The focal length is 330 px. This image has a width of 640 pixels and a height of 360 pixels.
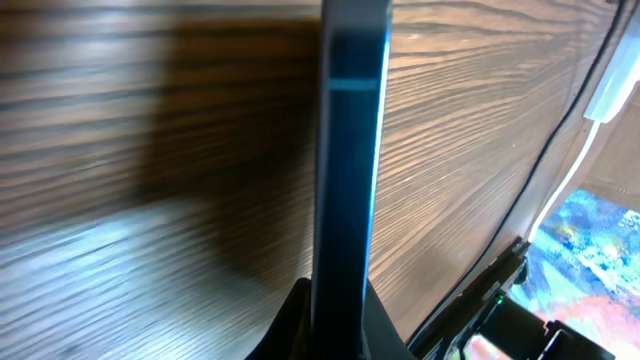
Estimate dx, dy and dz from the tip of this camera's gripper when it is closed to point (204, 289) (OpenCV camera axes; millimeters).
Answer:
(-40, 5, 19)

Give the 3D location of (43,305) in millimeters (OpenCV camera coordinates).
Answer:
(-68, 31, 79)

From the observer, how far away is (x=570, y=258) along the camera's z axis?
0.867 metres

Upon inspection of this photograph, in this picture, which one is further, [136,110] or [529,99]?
[529,99]

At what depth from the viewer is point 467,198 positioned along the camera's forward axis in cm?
26.1

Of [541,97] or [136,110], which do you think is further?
[541,97]

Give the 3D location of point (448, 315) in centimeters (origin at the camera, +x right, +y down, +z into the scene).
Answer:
(15.4, 16.2, 38.9)

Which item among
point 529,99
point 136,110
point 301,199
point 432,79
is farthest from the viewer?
point 529,99

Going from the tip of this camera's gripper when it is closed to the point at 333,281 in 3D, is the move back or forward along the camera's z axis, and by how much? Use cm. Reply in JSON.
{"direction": "back", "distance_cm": 3.7}

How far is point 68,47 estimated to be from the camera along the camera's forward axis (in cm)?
6.1

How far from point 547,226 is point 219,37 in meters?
1.041

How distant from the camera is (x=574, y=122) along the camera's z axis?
1.312 ft

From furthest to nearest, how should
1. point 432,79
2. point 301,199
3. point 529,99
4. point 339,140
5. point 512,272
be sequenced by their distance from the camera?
point 512,272 > point 529,99 > point 432,79 > point 301,199 > point 339,140

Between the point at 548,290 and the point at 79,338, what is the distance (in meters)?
1.155

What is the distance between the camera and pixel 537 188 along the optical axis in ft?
1.429

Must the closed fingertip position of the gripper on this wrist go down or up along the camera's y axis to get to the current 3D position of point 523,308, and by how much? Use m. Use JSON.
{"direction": "down", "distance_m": 0.125}

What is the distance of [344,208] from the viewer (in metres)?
0.055

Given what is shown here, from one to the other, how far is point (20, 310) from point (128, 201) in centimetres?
3.4

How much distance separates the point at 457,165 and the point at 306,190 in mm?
132

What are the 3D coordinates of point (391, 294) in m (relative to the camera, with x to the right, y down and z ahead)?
(0.054, 0.087, 0.247)

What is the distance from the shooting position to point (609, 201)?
75.8cm

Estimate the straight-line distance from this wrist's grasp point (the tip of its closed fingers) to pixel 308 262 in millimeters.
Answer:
56

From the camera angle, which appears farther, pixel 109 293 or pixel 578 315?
pixel 578 315

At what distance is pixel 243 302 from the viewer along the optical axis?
133 millimetres

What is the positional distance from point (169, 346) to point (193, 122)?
83 mm

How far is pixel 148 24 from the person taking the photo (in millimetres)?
68

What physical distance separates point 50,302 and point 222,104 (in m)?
0.065
